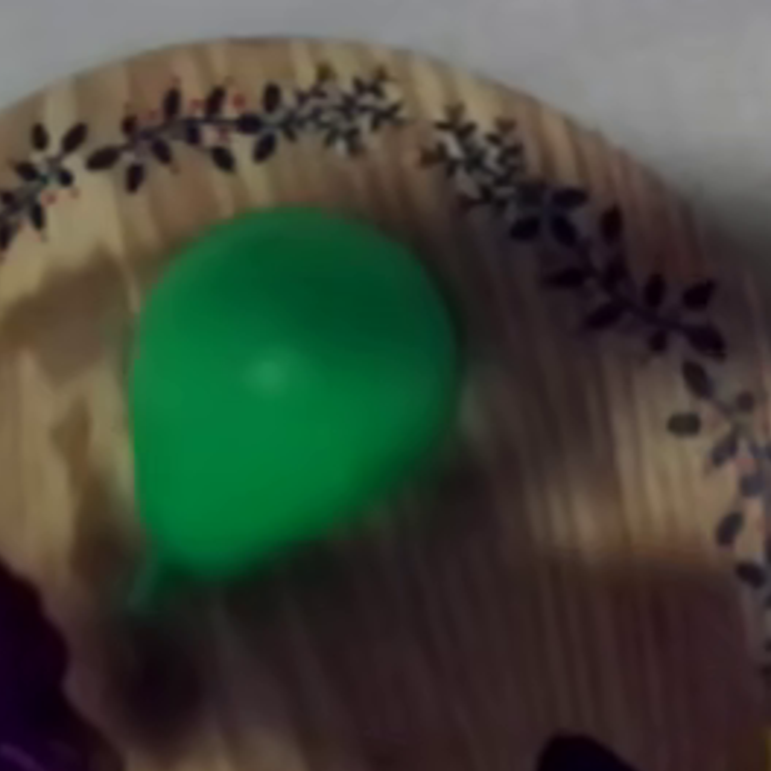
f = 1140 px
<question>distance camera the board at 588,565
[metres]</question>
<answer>0.230 metres, roughly.</answer>
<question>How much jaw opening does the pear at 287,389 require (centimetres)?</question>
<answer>Somewhere near 6.3 centimetres.</answer>
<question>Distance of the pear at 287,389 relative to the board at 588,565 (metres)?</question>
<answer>approx 0.079 metres</answer>
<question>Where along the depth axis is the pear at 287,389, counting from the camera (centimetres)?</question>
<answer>I'd say 19.9 centimetres.</answer>
